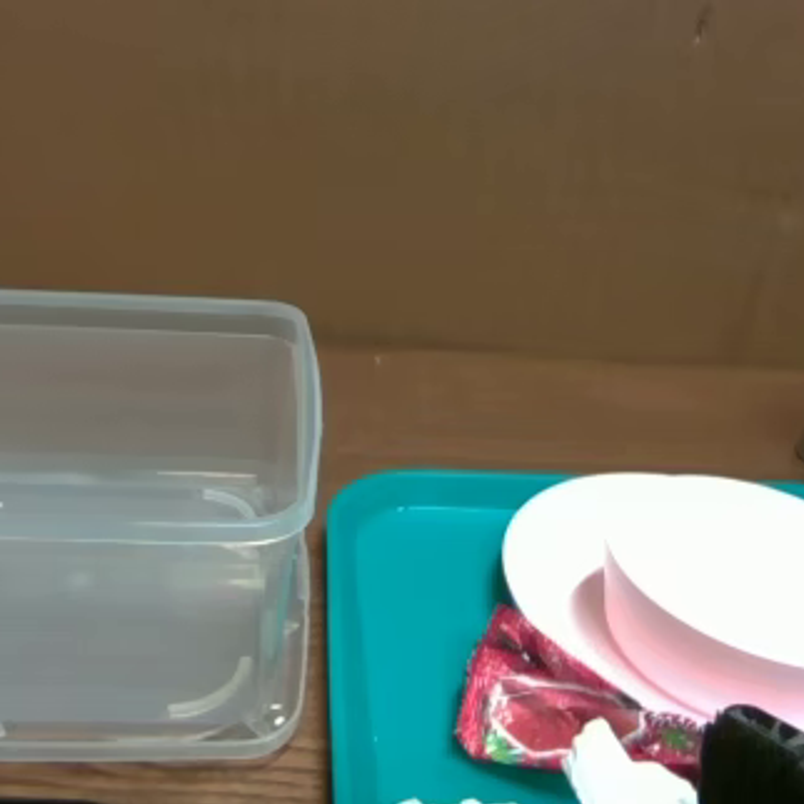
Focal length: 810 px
Lining my fingers up with the red shiny wrapper takes a sideways move of 3.0 inches right.
The distance separating the teal tray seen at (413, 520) from the fingertips is 12.8 inches.
The approach-axis offset between the TCP and the red shiny wrapper is 6.1 inches.
